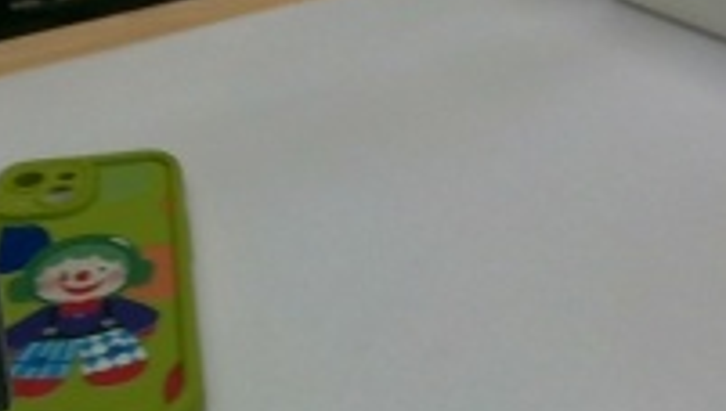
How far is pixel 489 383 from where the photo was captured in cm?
24.2

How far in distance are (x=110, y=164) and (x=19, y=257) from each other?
6.3cm

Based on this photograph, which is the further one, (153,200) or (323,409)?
(153,200)

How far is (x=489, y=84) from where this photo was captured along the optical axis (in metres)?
0.410

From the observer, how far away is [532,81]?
1.365 ft

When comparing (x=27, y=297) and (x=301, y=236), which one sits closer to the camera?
(x=27, y=297)

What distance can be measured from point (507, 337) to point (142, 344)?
0.384 ft

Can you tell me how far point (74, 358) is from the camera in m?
0.230

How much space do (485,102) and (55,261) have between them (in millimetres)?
222

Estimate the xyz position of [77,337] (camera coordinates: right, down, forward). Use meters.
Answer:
(-0.088, 0.041, 0.237)

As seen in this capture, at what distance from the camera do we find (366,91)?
1.318ft

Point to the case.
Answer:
[92, 315]

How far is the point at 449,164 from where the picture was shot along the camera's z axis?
1.139ft

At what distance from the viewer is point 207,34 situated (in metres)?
0.458

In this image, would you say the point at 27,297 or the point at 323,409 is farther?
the point at 27,297

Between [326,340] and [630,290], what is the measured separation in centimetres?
11.0

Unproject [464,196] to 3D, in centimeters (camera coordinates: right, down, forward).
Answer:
(4.1, -0.3, 32.6)

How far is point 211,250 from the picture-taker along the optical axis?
0.955 feet
